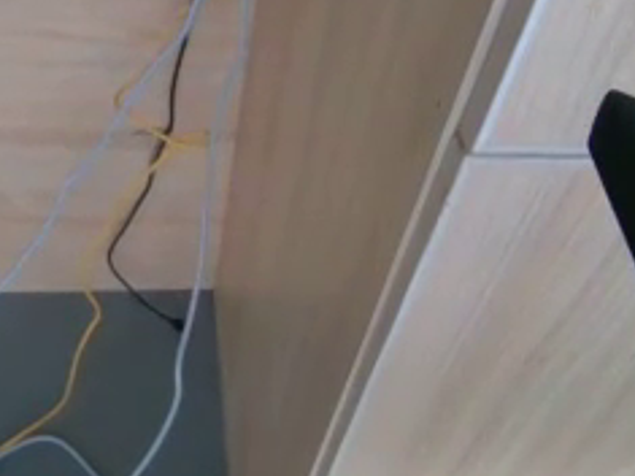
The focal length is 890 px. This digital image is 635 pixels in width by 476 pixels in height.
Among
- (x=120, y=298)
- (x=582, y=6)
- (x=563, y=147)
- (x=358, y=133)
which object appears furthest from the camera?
(x=120, y=298)

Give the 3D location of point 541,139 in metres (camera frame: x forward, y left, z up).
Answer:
(0.393, -0.094, 0.043)

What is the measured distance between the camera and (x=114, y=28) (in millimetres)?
900

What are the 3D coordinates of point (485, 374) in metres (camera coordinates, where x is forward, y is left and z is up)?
(0.572, -0.099, -0.082)

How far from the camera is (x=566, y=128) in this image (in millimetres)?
388

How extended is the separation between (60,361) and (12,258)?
6.07 inches

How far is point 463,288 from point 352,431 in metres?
0.16

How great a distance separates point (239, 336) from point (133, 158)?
0.814ft

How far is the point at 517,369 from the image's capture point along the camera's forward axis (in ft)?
1.88

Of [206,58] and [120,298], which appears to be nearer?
[206,58]

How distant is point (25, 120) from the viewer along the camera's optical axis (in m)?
0.98

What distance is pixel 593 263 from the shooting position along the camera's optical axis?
490 millimetres

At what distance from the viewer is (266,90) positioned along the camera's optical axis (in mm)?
834

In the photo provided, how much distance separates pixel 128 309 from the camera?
122.4cm

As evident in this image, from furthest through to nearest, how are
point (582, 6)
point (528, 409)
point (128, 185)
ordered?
point (128, 185) > point (528, 409) > point (582, 6)

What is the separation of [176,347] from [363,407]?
0.67 meters

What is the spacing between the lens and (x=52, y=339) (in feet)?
3.89

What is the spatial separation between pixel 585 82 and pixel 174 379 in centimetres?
91.2

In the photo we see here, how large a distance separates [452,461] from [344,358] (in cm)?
12.7

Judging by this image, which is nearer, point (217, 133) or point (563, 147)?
point (563, 147)

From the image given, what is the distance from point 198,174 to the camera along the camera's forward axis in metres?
1.09

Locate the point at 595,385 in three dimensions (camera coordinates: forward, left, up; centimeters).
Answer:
(60.3, -17.3, -9.2)

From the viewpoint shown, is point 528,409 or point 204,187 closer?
point 528,409
